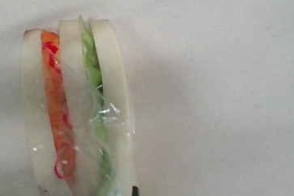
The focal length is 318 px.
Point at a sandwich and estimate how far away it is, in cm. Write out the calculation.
Position in the image: (77, 137)
Endpoints: (32, 162), (131, 149)
Apparent size = √((131 - 32)² + (162 - 149)²) = 100 px
Actual size ≈ 4.0 cm
Depth = focal length × actual size / apparent size = 318 × 4.0 / 100 = 12.7 cm
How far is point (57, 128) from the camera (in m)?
0.13
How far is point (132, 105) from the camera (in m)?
0.19
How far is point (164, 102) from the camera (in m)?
0.19
